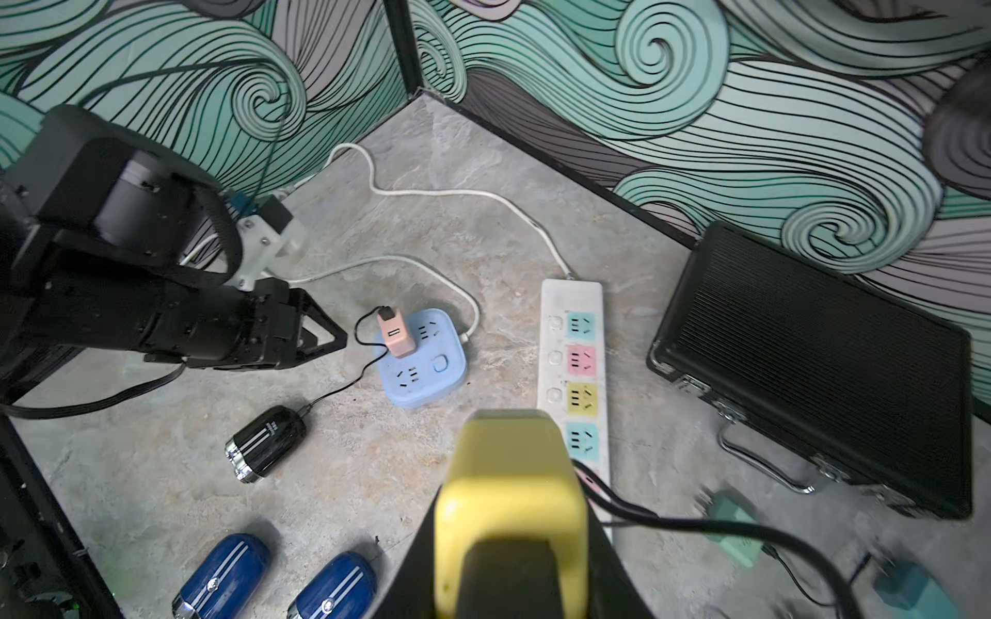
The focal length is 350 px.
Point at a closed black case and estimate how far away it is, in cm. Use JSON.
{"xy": [803, 374], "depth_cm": 37.7}
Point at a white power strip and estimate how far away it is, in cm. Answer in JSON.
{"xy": [558, 310], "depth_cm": 43.9}
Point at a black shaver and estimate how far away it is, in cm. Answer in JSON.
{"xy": [266, 443], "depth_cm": 36.7}
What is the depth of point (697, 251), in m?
0.45
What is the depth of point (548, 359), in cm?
41.1
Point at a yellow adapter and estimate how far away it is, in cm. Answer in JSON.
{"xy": [509, 467], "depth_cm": 6.8}
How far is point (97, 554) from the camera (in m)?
0.35
